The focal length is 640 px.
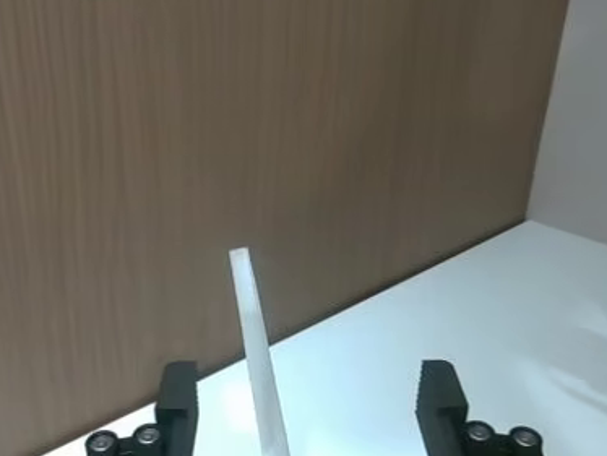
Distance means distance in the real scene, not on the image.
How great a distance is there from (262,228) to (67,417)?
0.187 m

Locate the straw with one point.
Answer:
[262,375]

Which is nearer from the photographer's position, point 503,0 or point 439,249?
point 503,0

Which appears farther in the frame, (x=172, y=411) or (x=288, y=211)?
(x=288, y=211)

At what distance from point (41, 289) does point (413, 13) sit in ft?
1.152

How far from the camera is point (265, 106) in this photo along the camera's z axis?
437mm

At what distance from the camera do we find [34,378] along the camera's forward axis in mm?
372

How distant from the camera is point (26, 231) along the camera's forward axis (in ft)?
1.118

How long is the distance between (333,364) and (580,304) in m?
0.273

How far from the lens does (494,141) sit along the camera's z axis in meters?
0.686

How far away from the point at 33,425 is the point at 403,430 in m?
0.240

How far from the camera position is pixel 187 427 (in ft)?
0.542

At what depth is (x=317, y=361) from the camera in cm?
50.1

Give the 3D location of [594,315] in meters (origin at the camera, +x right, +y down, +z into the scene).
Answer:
(0.272, 0.082, 0.600)

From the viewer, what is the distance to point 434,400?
174 mm

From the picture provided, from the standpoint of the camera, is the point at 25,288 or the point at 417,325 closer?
the point at 25,288

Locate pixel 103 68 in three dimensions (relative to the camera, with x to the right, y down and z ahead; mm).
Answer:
(-108, -86, 344)

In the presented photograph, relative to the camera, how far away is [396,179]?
1.901 feet
